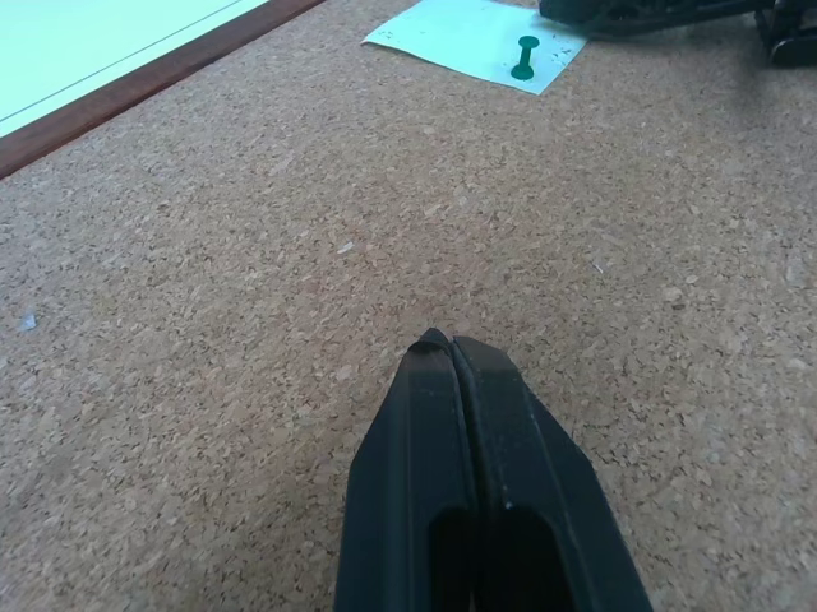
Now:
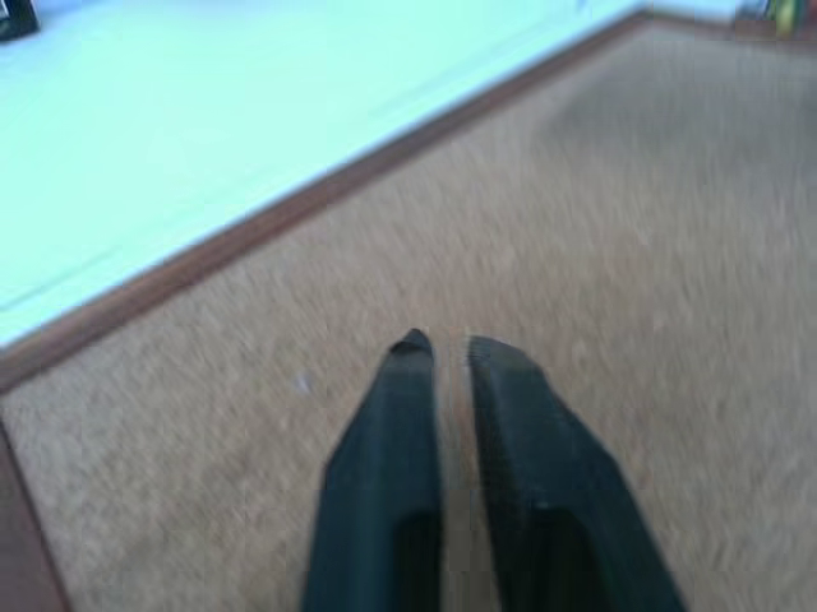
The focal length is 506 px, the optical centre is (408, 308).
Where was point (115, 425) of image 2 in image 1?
out of view
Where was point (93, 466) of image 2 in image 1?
out of view
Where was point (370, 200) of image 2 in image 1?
[150, 112]
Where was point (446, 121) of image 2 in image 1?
[245, 22]
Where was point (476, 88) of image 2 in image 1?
out of view
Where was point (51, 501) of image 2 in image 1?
out of view
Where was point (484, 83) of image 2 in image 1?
out of view
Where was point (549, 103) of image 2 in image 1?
out of view
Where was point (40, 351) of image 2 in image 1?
out of view
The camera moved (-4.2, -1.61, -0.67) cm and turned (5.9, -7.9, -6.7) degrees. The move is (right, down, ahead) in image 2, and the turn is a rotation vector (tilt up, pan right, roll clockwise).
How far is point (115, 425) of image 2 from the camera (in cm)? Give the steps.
Same point in image 1: out of view, so can't triangulate
Depth ≈ 13.4 cm
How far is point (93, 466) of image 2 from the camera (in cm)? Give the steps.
Same point in image 1: out of view, so can't triangulate
Depth ≈ 12.5 cm
